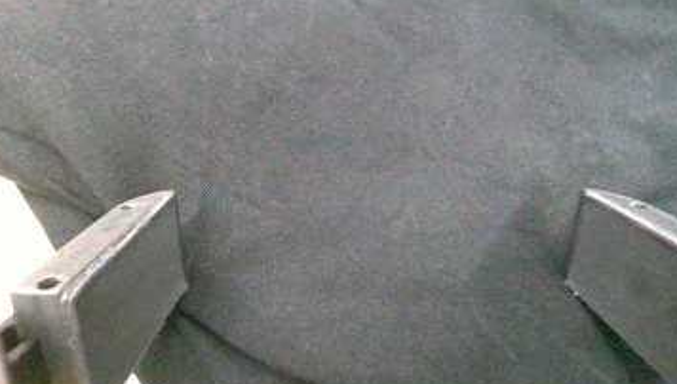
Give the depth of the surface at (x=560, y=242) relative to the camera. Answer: 0.106 m
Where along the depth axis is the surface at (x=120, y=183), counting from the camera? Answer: 0.116 m
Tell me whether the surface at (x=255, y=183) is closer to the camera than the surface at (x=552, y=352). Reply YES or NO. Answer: NO
